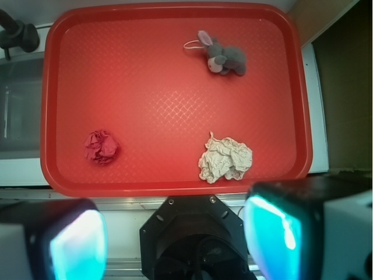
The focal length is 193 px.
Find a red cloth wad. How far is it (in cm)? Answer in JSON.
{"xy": [101, 146], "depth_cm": 29.6}
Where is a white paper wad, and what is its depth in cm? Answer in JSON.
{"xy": [226, 158], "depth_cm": 30.0}
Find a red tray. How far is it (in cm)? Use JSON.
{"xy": [174, 105], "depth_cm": 31.7}
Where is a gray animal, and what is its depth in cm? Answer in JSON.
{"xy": [225, 58], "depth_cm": 30.2}
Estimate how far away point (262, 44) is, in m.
0.325
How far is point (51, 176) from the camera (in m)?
0.293
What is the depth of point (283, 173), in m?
0.310
